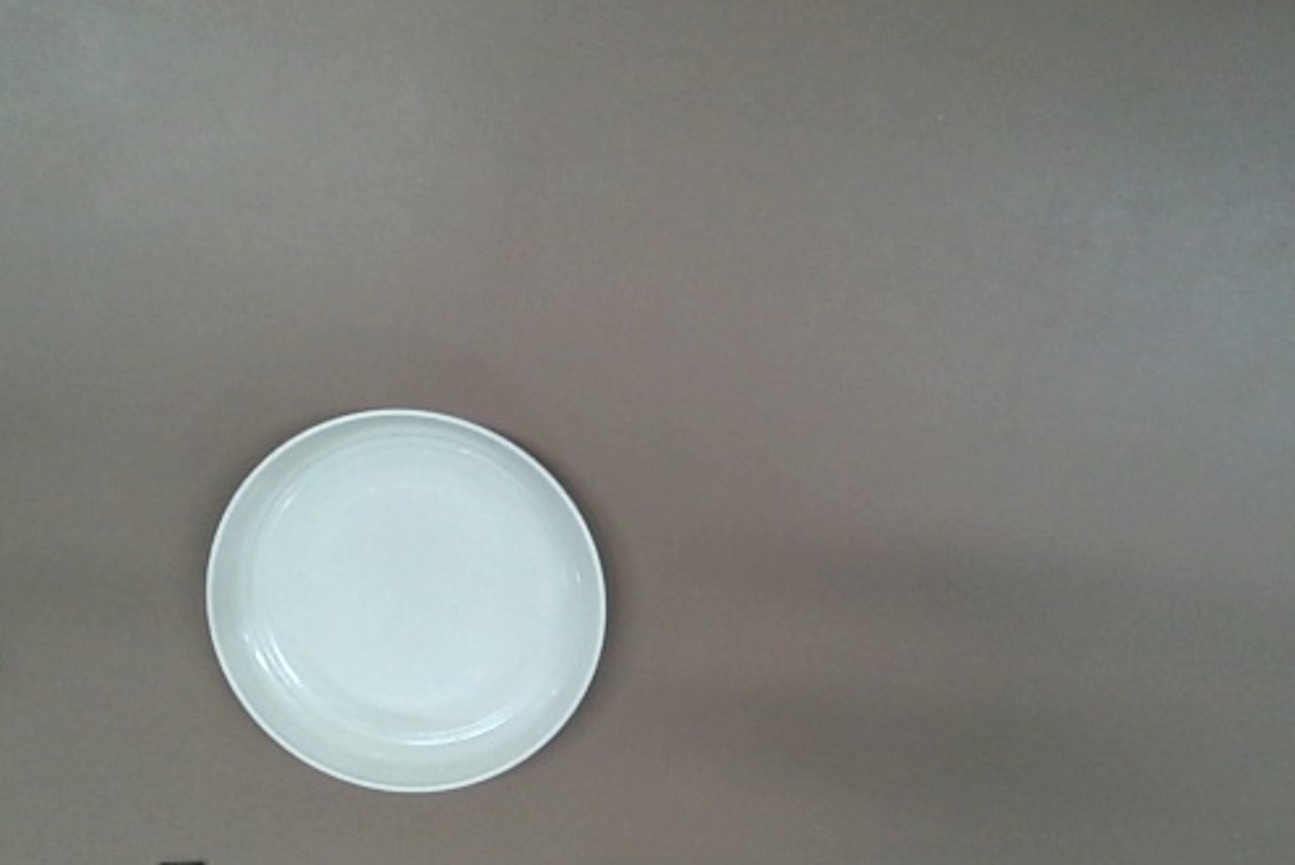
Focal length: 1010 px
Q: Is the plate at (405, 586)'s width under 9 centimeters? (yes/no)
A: No
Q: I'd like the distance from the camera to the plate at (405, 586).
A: It's roughly 0.521 meters from the lens.
